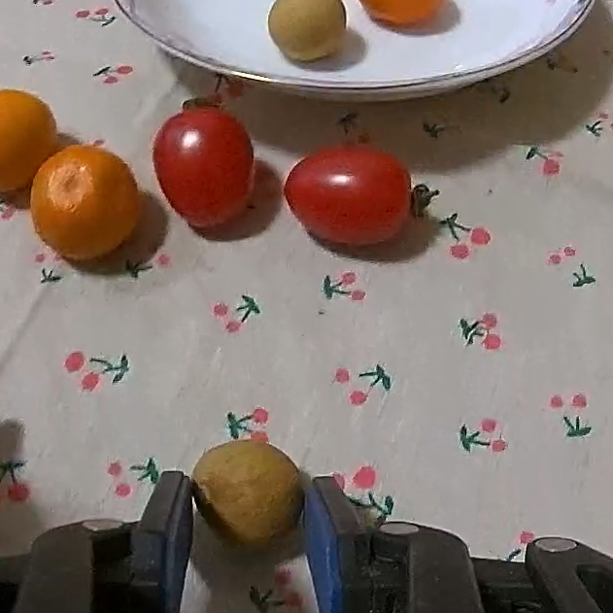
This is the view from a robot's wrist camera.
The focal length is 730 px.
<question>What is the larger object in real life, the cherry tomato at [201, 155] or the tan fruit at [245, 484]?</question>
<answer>the cherry tomato</answer>
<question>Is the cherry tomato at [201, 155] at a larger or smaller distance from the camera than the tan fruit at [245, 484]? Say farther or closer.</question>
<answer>farther</answer>
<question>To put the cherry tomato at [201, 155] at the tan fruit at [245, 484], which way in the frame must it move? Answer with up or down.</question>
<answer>down</answer>
